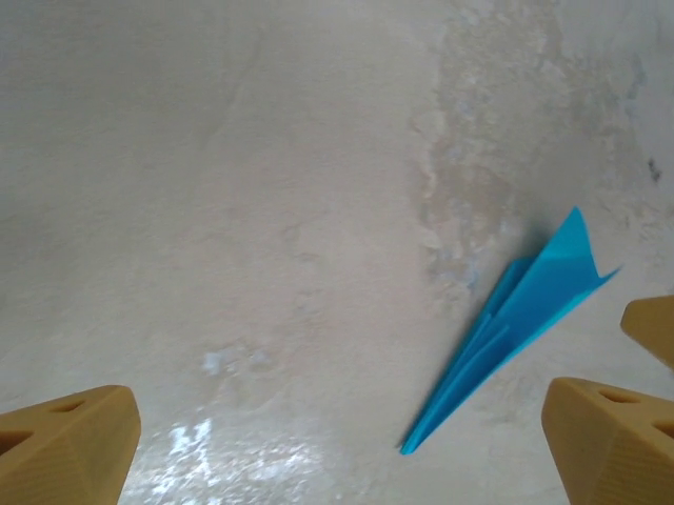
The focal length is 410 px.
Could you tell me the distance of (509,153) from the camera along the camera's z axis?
0.265 m

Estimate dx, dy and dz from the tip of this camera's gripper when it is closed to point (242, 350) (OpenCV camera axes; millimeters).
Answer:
(-39, 8, 78)

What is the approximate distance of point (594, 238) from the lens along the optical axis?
1.094ft

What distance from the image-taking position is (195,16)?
0.508ft

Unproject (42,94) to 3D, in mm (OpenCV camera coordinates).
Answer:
(-93, -50, 130)

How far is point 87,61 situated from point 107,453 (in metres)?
0.123

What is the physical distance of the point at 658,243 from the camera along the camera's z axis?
406 mm

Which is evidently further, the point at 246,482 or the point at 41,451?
the point at 246,482

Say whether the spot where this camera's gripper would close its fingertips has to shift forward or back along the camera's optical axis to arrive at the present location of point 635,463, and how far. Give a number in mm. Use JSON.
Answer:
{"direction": "back", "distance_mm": 27}

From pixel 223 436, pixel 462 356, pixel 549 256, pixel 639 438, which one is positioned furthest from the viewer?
pixel 549 256

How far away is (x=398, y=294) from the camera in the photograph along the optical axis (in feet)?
0.716

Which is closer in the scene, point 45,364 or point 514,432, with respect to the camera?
point 45,364

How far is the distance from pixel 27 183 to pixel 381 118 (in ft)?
0.495

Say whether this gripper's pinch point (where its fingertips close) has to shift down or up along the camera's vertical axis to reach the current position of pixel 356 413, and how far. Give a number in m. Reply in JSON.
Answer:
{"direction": "down", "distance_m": 0.049}

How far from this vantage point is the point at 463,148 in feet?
0.789

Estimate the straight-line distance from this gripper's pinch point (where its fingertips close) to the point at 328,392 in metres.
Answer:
0.109

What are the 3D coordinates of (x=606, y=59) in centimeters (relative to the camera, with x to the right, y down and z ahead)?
(22.2, -15.5, 32.9)

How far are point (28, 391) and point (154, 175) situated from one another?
0.272ft

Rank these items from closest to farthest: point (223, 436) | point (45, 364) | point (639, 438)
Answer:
point (639, 438), point (45, 364), point (223, 436)

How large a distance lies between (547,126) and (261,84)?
216 millimetres

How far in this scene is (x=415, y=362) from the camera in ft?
0.748

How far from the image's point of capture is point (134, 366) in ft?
0.490

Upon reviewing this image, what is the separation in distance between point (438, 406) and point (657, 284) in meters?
0.324

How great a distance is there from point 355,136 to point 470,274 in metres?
0.113

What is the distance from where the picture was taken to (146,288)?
0.150 m

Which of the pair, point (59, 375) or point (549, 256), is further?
point (549, 256)

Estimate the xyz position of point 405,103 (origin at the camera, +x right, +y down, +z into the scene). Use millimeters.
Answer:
(38, -77, 214)
